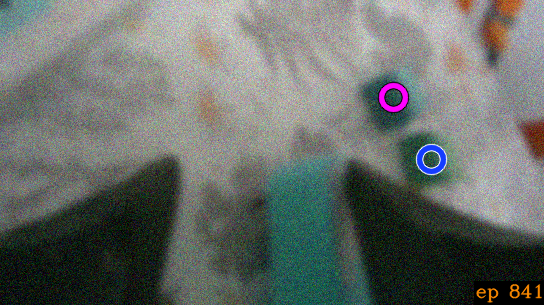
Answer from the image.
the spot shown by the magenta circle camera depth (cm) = 26
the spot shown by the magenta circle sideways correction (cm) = right by 10
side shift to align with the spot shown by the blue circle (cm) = right by 13
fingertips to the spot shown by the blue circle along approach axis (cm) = 7
